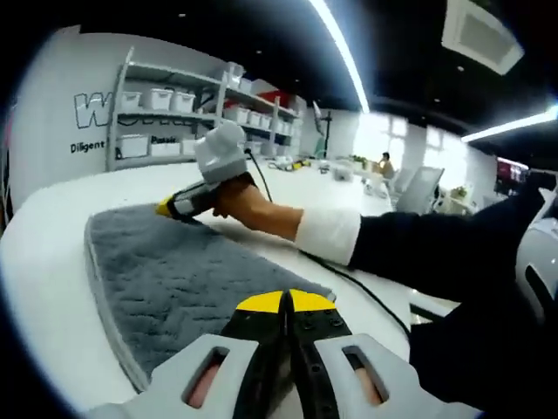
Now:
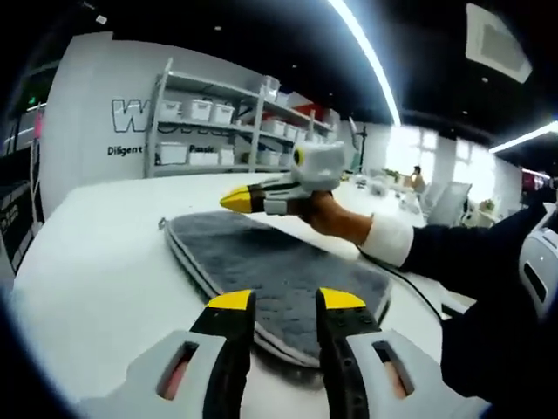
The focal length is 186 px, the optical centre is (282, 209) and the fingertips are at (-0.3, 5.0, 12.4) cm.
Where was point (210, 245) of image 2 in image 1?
[118, 244]
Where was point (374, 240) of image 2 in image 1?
[307, 235]
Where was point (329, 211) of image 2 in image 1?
[244, 205]
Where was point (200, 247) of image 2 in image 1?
[107, 246]
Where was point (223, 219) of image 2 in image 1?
[144, 214]
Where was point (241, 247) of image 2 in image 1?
[151, 246]
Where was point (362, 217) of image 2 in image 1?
[288, 210]
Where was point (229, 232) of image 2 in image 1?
[145, 229]
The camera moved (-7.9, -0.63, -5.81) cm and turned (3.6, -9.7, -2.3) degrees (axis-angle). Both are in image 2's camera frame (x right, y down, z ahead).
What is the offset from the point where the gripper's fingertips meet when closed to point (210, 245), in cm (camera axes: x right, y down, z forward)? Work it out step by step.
Match in image 1: (118, 244)
Lens distortion: too large to triangulate
Estimated depth ≈ 24.6 cm
Right of the camera ≈ -10.2 cm
Down from the camera ≈ 5.1 cm
Offset = (right, down, depth) - fingertips = (-10.2, 5.1, 24.6) - (-0.3, 5.0, 12.4) = (-9.9, 0.1, 12.2) cm
Between the fingers? no
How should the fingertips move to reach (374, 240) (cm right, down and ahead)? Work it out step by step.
Match in image 1: (307, 235)
Lens distortion: too large to triangulate
Estimated depth ≈ 28.8 cm
Right of the camera ≈ 15.8 cm
Down from the camera ≈ 5.3 cm
Offset = (right, down, depth) - fingertips = (15.8, 5.3, 28.8) - (-0.3, 5.0, 12.4) = (16.1, 0.3, 16.4) cm
Between the fingers? no
